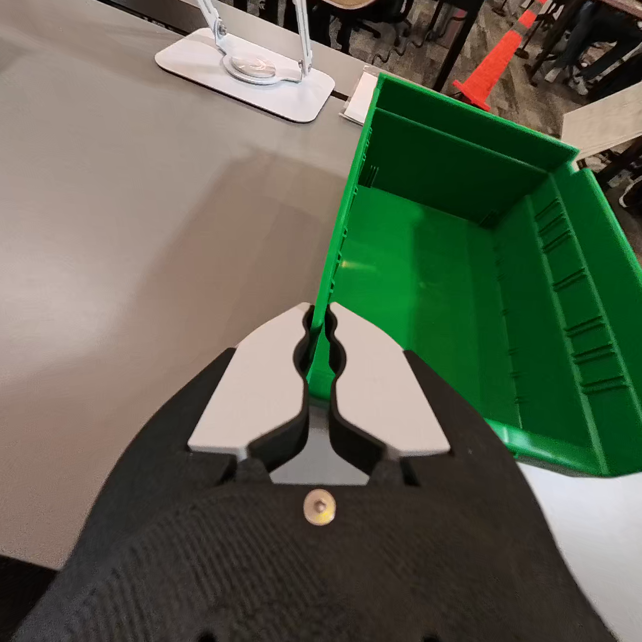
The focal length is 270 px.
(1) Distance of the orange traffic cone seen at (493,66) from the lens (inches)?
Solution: 82.4 inches.
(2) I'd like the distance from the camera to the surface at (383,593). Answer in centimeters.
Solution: 4.1 centimeters.
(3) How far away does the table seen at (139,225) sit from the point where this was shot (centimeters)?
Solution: 23.8 centimeters.
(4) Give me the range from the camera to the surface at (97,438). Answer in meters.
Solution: 0.163 meters.
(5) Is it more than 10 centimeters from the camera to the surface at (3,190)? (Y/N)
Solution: Y.
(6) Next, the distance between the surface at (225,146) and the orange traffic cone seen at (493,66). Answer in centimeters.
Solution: 290.5 centimeters.
